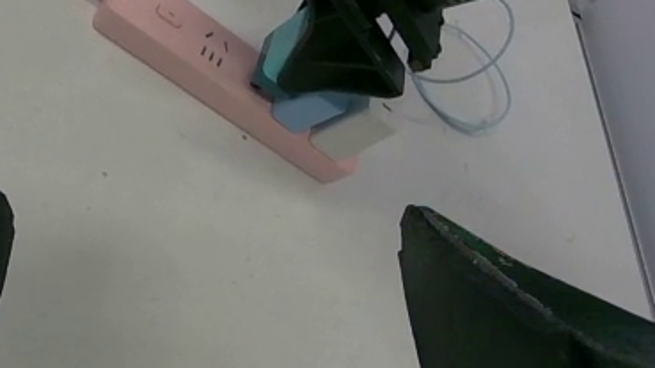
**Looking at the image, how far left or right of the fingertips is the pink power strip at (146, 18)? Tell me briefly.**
It's 0.049 metres left.

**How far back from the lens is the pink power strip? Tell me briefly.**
Roughly 0.423 metres from the viewpoint.

